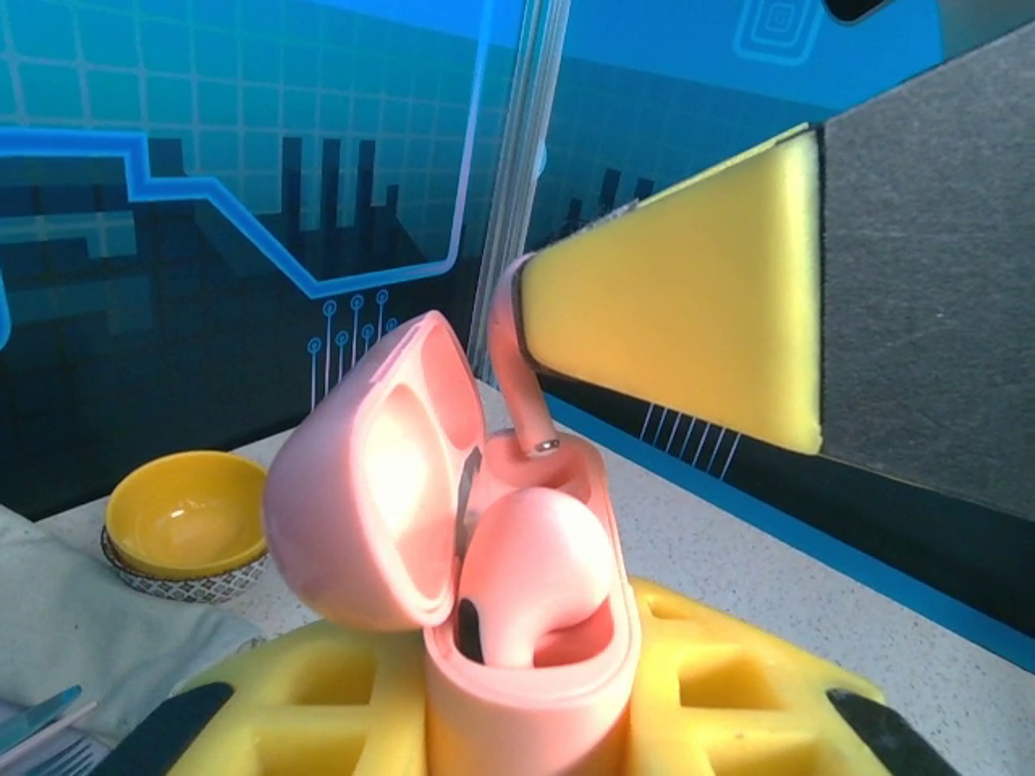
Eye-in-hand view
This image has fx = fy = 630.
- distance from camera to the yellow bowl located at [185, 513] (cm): 46.8
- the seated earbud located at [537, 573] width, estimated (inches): 0.5
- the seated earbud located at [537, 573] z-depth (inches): 2.3
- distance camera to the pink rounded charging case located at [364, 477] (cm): 4.9
